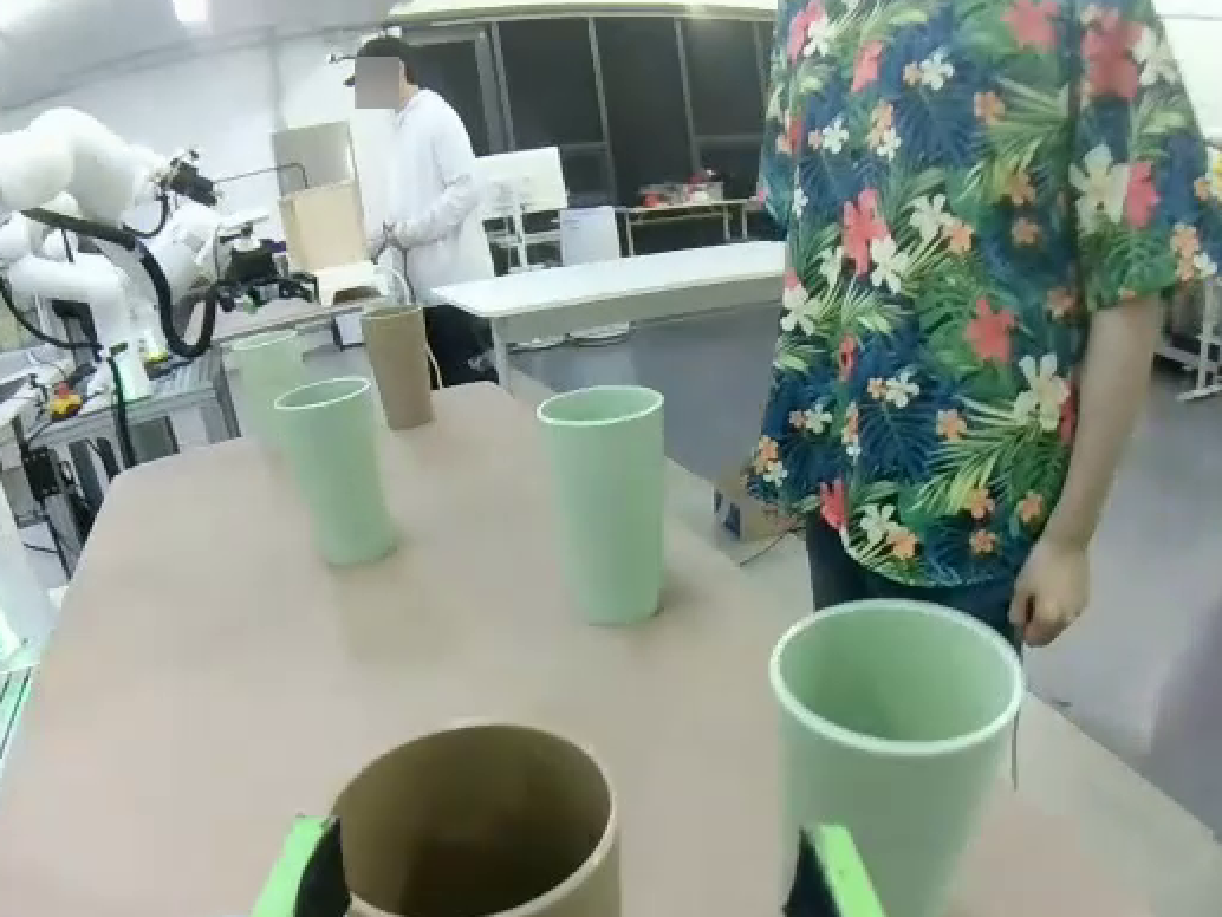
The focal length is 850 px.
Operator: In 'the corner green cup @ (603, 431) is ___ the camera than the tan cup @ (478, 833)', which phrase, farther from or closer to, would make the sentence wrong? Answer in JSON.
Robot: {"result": "closer to"}
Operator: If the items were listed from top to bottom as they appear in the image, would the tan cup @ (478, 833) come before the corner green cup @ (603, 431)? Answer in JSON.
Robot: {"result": "no"}
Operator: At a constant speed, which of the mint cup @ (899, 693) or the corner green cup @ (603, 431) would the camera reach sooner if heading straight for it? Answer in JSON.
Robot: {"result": "the mint cup"}
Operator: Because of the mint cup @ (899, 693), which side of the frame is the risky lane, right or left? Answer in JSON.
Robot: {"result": "right"}
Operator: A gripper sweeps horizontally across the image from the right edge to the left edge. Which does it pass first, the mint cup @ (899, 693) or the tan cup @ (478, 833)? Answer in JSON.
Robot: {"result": "the mint cup"}
